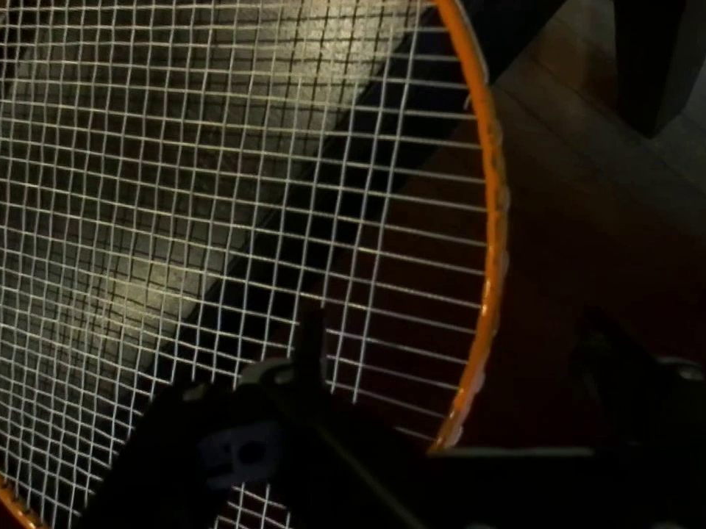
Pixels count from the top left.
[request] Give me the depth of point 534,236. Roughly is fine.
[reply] It's about 35in away.
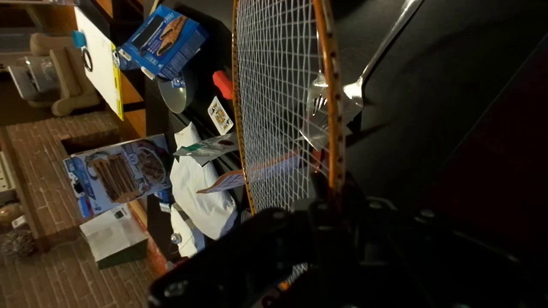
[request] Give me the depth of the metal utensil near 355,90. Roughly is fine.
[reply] It's about 20in away.
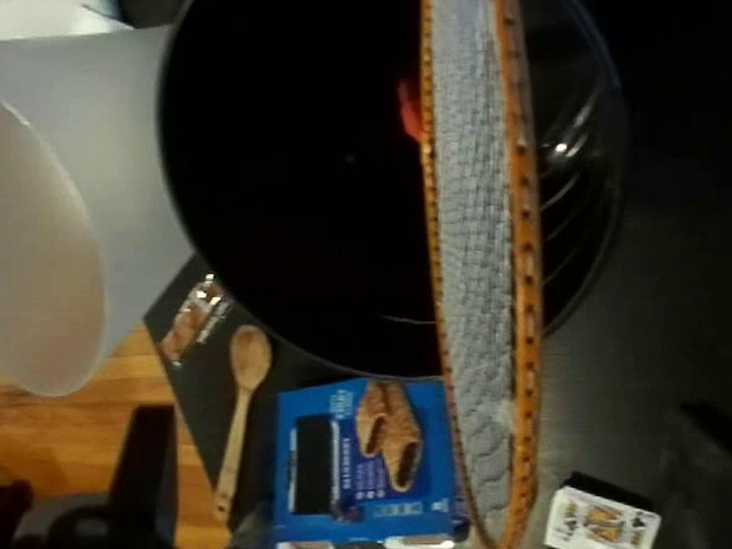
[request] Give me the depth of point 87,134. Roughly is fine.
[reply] It's about 23in away.
